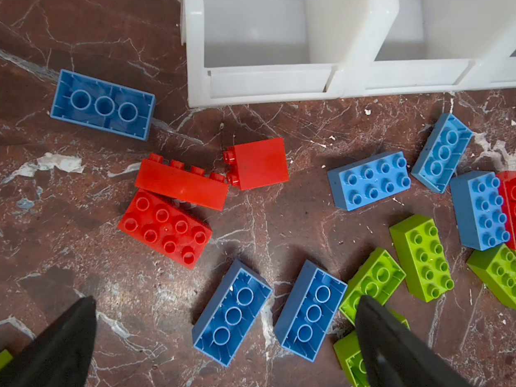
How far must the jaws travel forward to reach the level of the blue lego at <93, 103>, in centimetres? 13.0 cm.
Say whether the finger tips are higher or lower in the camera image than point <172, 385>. Higher.
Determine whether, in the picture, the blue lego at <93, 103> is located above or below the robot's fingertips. Above.
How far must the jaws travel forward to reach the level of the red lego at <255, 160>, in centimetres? 12.1 cm.
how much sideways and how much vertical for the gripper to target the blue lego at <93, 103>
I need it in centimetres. 9.1 cm to the left, 3.1 cm up.
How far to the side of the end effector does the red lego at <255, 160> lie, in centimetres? 2.5 cm to the right.
